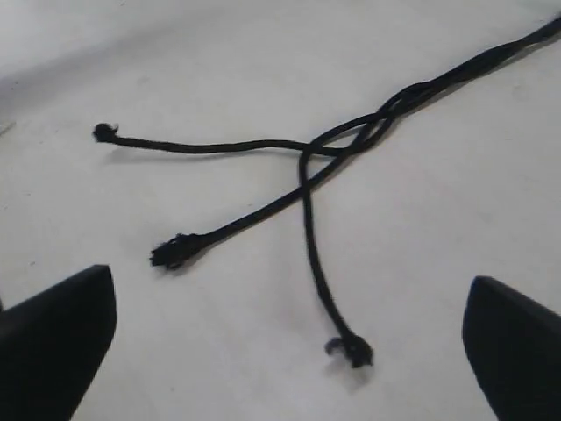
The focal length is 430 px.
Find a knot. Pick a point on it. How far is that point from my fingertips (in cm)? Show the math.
Where the fingertips would meet: at (285, 315), depth ≈ 12.0 cm
Knot: at (357, 351), depth ≈ 23.6 cm
Ahead = object depth - fingertip depth = 23.6 - 12.0 = 11.6 cm
Right of the fingertips ≈ 4.0 cm
Down from the fingertips ≈ 5.2 cm
Straight-line distance = sqrt(ahead^2 + right^2 + down^2) = sqrt(11.6^2 + 4.0^2 + 5.2^2) = 13.3 cm
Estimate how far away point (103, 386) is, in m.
0.237
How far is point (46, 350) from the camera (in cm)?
9.0
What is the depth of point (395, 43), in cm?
45.9
